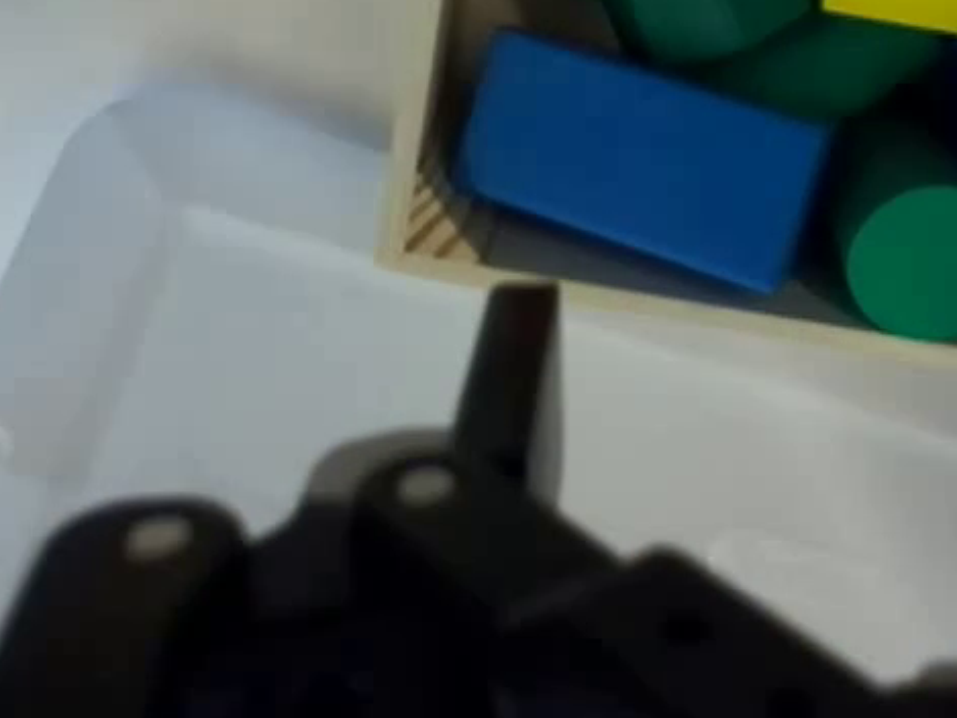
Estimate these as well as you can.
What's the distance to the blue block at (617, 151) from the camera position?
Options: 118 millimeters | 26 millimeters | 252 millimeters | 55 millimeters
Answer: 252 millimeters
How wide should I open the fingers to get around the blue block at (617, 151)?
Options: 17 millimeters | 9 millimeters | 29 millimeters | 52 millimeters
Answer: 29 millimeters
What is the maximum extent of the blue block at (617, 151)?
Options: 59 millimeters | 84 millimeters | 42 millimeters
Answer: 59 millimeters
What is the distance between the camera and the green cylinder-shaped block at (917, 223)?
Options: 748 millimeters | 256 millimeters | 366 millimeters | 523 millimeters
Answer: 256 millimeters
